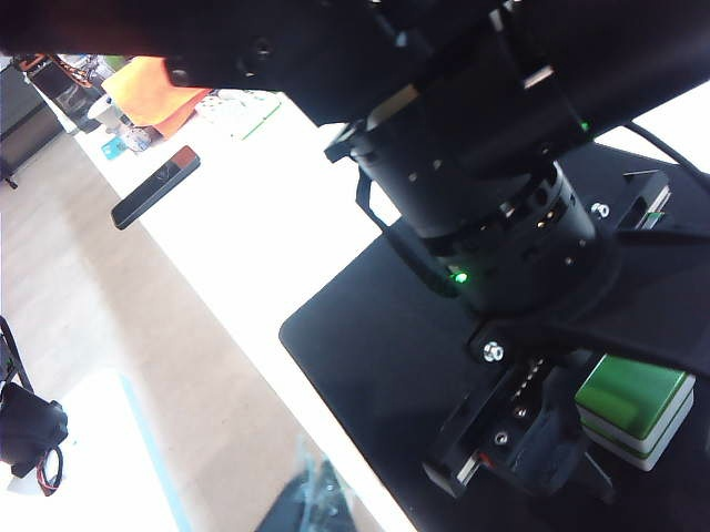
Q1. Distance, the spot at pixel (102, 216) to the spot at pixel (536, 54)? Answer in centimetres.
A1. 322.3 cm.

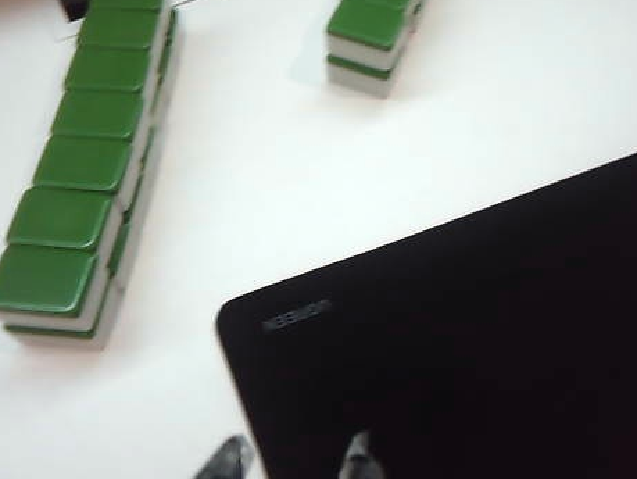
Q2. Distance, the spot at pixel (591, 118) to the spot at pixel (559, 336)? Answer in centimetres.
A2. 15.9 cm.

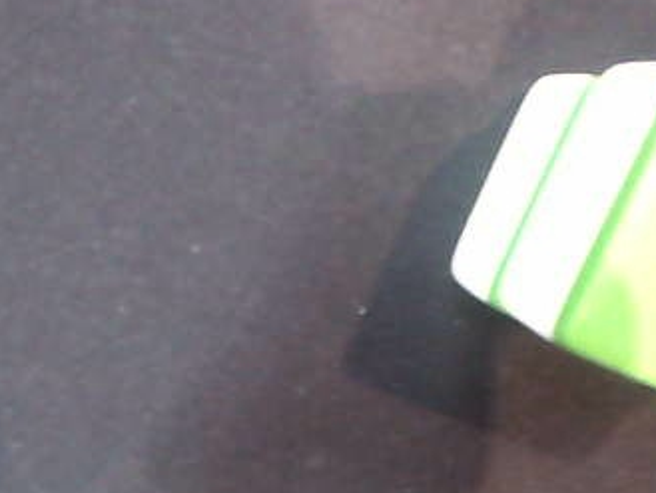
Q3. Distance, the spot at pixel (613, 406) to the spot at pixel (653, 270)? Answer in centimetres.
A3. 5.8 cm.

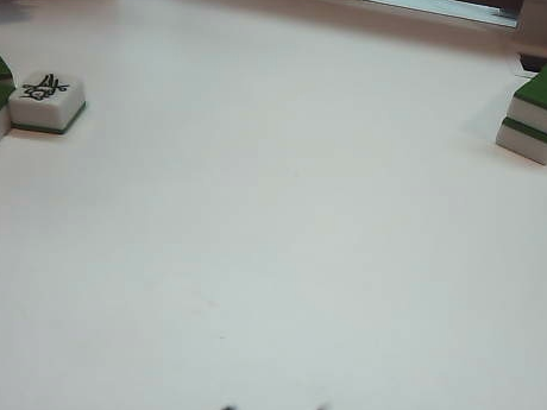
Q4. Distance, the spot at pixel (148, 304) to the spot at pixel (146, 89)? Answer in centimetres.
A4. 22.2 cm.

